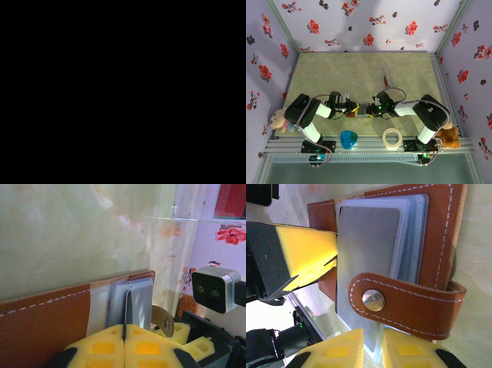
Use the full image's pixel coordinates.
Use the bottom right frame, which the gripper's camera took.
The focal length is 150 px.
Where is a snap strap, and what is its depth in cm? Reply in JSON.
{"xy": [400, 299], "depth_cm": 6.0}
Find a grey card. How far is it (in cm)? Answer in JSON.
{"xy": [369, 256], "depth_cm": 8.2}
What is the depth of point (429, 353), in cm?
6.1
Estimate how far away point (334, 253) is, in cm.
11.0
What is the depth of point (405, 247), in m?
0.068
